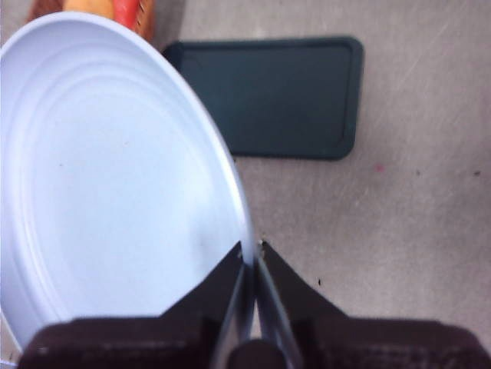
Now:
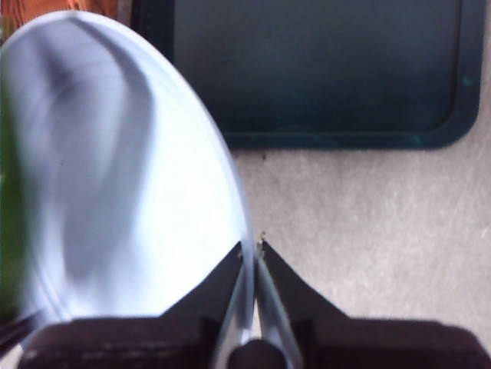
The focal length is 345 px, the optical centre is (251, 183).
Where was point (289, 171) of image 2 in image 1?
[249, 168]
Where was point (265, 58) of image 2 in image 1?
[242, 105]
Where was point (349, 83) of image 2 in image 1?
[289, 123]
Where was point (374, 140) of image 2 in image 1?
[300, 152]
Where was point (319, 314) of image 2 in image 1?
on the gripper
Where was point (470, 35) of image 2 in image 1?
[349, 107]
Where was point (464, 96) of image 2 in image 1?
[346, 134]
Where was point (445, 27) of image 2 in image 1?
[338, 102]
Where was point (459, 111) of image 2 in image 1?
[343, 141]
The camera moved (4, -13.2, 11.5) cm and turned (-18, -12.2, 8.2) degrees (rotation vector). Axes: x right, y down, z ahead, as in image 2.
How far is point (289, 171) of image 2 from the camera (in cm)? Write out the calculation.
In image 1: (249, 168)
Lens distortion: small
Without the rotation = (249, 168) rotated by (18, 12.2, -8.2) degrees = (316, 47)
Parallax in y = 47 - 171 = -124 px
Pixels from centre = 47 - 183 = -136 px
Depth = (focal length × move down - pixels from centre × move ahead) / parallax = (345 × (-13.2) - (-136) × 11.5) / (-124) = (-4554 - (-1564)) / (-124) = -2990 / (-124) = 24.1 cm
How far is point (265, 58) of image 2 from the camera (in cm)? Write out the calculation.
In image 1: (242, 105)
Lens distortion: small
Without the rotation = (242, 105) rotated by (18, 12.2, -8.2) degrees = (299, -28)
Parallax in y = -28 - 58 = -86 px
Pixels from centre = -28 - 183 = -211 px
Depth = (focal length × move down - pixels from centre × move ahead) / parallax = (345 × (-13.2) - (-211) × 11.5) / (-86) = (-4554 - (-2426.5)) / (-86) = -2127.5 / (-86) = 24.7 cm
